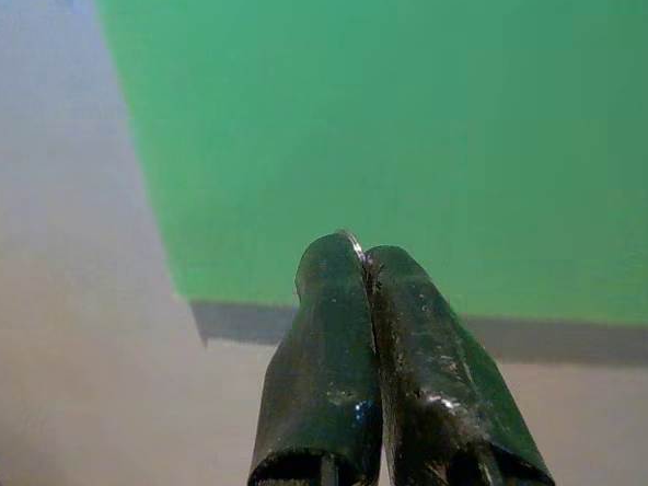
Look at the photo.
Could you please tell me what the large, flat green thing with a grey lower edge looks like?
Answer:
A green panel
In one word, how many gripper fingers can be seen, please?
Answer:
Two
How far into the scene is the spot at pixel 354,243, counting from the camera? Report lengths in centimetres. Number only.
Answer:
9.2
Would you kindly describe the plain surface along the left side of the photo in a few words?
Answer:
A smooth, pale, whitish surface
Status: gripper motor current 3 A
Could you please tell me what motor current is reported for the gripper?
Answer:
The reported gripper motor current is 3 A.
